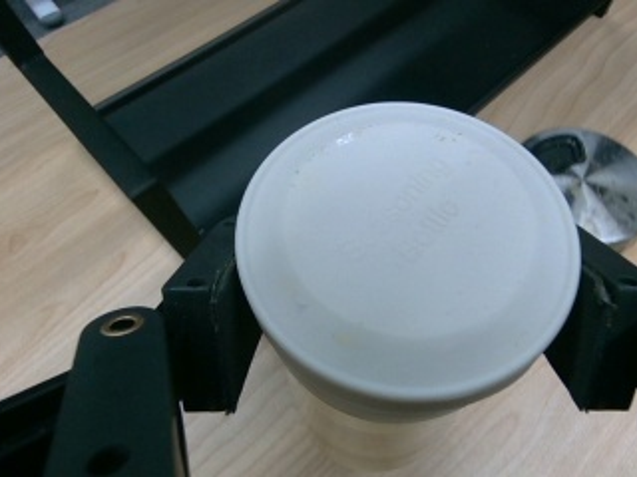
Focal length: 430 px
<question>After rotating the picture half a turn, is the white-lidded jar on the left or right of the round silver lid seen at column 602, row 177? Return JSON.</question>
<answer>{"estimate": "right"}</answer>
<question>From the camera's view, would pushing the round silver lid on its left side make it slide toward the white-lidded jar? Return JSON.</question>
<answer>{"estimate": "no"}</answer>
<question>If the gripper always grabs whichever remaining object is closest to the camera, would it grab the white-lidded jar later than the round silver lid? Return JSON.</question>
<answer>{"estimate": "no"}</answer>
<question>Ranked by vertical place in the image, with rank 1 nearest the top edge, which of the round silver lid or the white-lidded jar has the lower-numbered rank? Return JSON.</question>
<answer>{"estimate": "the round silver lid"}</answer>
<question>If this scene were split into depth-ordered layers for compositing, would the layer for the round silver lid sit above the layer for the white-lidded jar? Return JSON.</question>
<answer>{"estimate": "no"}</answer>
